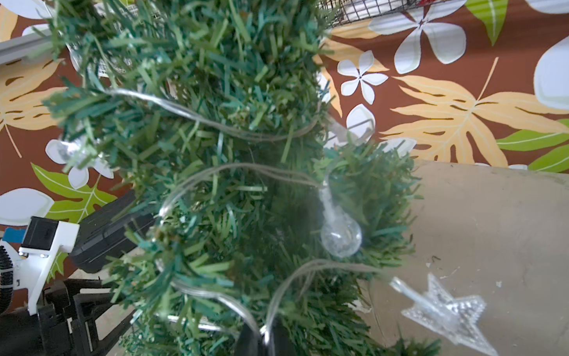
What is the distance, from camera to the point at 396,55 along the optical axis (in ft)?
1.601

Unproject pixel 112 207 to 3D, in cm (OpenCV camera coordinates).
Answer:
(-40.5, 6.5, 58.1)

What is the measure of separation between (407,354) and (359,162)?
0.093m

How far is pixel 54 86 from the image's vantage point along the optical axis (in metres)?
0.519

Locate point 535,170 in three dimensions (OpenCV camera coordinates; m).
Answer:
(0.409, -0.011, 0.472)

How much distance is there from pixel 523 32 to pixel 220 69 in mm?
473

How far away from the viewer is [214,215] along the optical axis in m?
0.112

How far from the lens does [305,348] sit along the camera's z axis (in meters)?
0.146

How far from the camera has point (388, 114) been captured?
55.5 cm

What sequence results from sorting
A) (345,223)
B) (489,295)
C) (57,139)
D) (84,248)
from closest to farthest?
(345,223), (489,295), (84,248), (57,139)

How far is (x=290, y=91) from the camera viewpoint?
11.3 centimetres

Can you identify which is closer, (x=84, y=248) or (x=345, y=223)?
(x=345, y=223)

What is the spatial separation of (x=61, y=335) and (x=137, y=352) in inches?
6.92

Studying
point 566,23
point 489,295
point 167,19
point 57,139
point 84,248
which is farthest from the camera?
point 57,139

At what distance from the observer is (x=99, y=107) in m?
0.090

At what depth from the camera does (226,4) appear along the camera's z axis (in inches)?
3.81

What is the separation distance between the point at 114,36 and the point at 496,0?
1.580 feet

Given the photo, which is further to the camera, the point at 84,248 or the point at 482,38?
the point at 84,248

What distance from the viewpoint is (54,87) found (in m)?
0.519

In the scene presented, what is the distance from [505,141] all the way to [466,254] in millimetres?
221

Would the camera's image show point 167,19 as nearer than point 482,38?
Yes

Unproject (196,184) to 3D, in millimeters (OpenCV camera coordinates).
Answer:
(-37, 3, 105)

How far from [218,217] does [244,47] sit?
65mm
